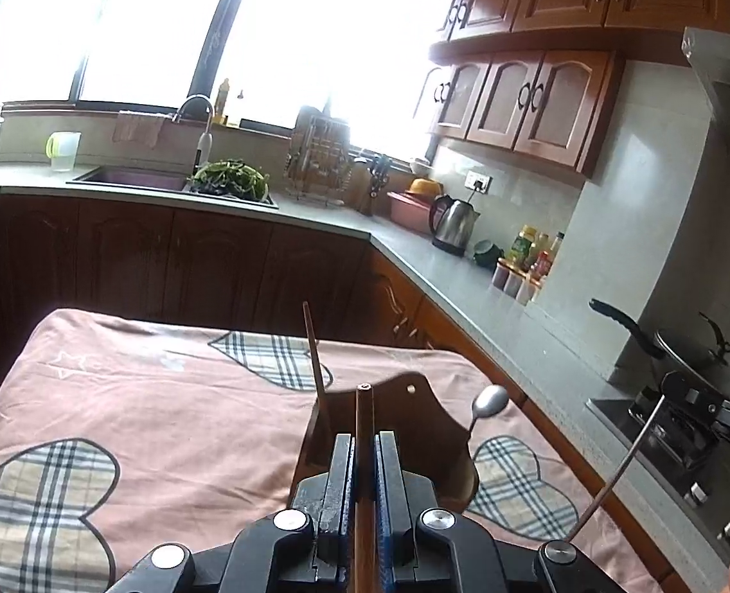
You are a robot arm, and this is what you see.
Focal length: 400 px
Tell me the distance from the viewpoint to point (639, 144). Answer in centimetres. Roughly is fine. 83
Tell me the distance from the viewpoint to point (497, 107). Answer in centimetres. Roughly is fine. 134
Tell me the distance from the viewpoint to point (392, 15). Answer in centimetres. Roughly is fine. 182
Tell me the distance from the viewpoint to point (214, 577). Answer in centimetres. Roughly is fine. 6
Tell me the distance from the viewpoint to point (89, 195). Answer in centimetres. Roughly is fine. 106
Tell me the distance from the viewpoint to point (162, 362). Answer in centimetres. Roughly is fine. 51
